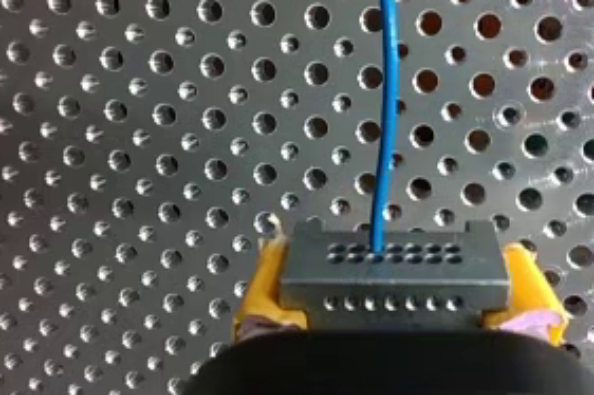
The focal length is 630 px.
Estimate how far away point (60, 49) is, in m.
0.25
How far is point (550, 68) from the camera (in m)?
0.22
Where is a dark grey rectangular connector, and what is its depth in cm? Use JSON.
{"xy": [428, 286], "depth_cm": 11.8}
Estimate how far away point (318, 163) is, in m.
0.24
